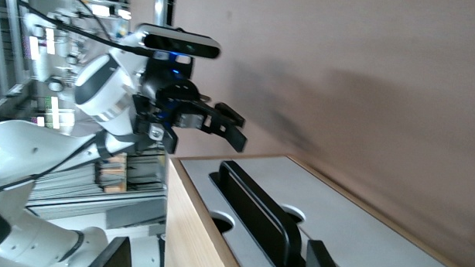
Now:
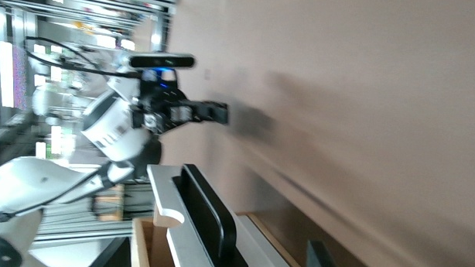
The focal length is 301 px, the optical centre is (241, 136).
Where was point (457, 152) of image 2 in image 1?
out of view
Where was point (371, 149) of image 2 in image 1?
[472, 44]
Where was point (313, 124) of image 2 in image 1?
[381, 36]
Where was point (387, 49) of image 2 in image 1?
out of view
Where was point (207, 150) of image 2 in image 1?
[231, 98]
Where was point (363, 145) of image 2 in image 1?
[460, 41]
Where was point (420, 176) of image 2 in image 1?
out of view
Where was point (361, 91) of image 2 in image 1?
out of view
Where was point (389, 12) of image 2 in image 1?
out of view
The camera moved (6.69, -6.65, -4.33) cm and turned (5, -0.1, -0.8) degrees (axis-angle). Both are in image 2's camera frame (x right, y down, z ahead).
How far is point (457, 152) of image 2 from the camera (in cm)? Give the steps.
Same point in image 1: out of view, so can't triangulate
Estimated depth ≈ 22.4 cm
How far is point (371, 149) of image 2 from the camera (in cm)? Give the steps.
Same point in image 1: (472, 44)
Lens distortion: small
Without the rotation = (472, 44) rotated by (-5, 0.1, 0.8) degrees = (469, 75)
Parallax in x = 469 − 371 = 98 px
Pixels from centre = 469 − 241 = 228 px
Depth = (focal length × move right − pixels from centre × move ahead) / parallax = (301 × 6.69 − 228 × (-4.33)) / 98 = (2013.69 − (-987.24)) / 98 = 3000.93 / 98 = 30.6 cm
